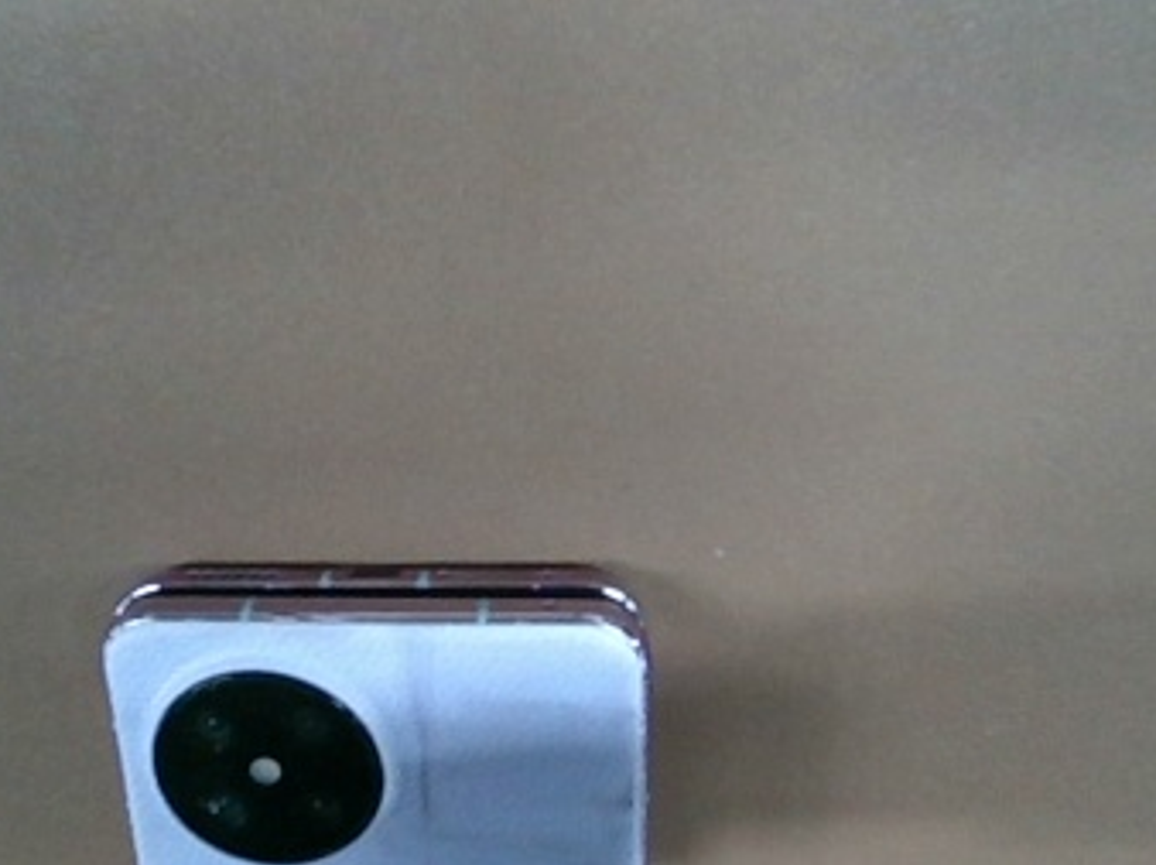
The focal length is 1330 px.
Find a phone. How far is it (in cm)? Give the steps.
Pixel: (388, 760)
Edges: (131, 827), (644, 827)
Span in the image = 644 - 131 = 513 px
Actual span ≈ 7.0 cm
Depth = focal length · actual span / span in the image = 1330 · 7.0 / 513 = 18.1 cm
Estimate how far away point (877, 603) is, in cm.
18.1
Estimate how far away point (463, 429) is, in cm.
17.5
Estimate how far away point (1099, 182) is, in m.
0.16
